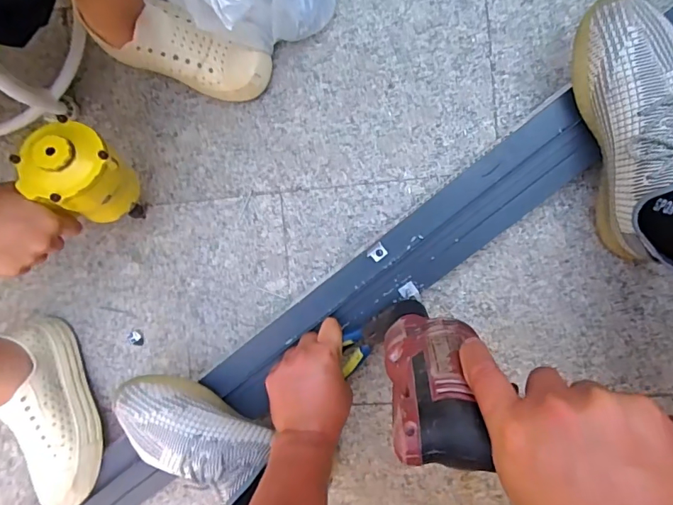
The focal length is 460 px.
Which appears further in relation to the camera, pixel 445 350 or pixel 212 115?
pixel 212 115

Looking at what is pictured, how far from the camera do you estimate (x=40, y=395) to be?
649 mm

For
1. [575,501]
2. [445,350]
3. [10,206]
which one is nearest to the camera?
[575,501]

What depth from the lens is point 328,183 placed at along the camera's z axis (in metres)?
0.640

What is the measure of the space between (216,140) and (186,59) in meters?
0.111

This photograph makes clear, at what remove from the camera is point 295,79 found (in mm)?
648

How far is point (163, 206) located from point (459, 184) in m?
0.426

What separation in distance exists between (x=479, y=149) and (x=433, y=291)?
0.197 m

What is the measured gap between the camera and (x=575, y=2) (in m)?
0.565

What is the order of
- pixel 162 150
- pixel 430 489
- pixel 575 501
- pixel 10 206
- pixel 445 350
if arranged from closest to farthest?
1. pixel 575 501
2. pixel 445 350
3. pixel 10 206
4. pixel 430 489
5. pixel 162 150

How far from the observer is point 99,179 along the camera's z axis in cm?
52.1

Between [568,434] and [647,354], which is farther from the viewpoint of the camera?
[647,354]

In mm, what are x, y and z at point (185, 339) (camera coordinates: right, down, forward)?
(-218, 126, 699)

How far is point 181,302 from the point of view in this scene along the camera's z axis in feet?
2.292

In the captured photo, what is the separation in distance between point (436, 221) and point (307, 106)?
247 mm

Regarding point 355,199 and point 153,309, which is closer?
point 355,199

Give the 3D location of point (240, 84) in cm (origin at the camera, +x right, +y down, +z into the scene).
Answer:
(-12.5, -22.0, 62.3)

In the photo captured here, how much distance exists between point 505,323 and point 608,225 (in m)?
0.174

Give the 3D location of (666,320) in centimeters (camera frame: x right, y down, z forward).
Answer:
(41.5, 8.6, 54.8)

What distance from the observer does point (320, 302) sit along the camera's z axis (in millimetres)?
587

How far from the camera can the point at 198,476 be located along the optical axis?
0.549 meters

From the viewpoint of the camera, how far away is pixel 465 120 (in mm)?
597

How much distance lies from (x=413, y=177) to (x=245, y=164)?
238 millimetres
